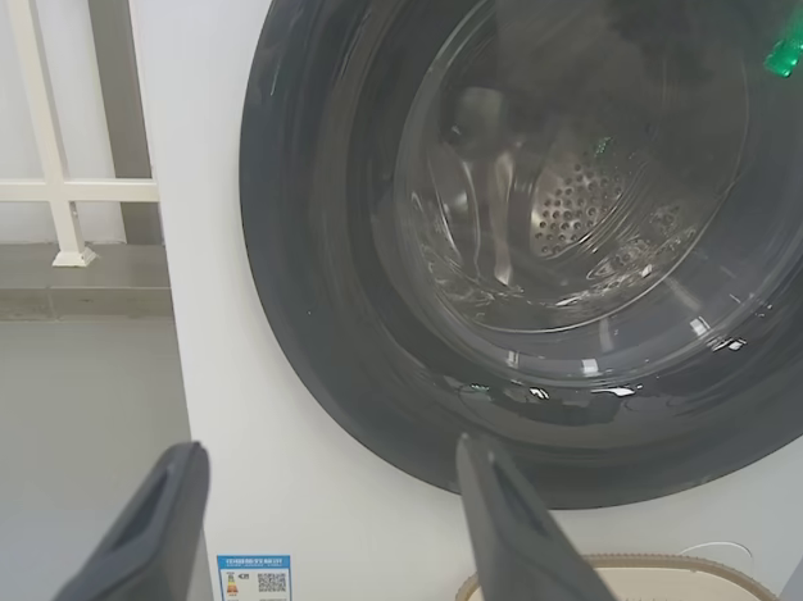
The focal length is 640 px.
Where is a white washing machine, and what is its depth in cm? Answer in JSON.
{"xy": [583, 136], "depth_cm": 42.5}
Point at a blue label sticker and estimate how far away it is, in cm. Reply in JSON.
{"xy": [257, 578], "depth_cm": 55.6}
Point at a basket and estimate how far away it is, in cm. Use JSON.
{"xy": [690, 597], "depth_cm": 55.6}
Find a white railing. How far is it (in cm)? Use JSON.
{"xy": [58, 187], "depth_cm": 108.9}
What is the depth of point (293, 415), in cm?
47.0
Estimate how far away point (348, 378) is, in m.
0.430
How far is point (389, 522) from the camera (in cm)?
53.3
